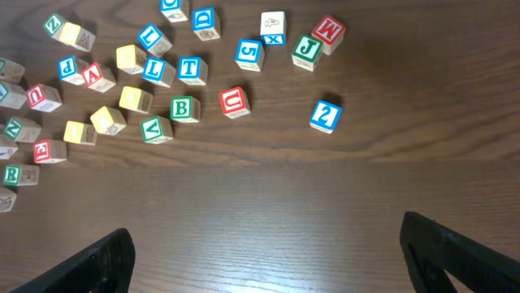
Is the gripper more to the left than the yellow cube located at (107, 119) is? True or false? false
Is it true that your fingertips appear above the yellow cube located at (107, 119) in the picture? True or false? false
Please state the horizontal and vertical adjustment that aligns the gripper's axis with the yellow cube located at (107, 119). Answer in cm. left 21.5 cm / down 5.0 cm
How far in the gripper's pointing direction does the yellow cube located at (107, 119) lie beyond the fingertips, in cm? roughly 28.2 cm
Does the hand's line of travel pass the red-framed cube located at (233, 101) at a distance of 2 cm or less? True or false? false
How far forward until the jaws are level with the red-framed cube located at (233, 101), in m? roughly 0.259 m
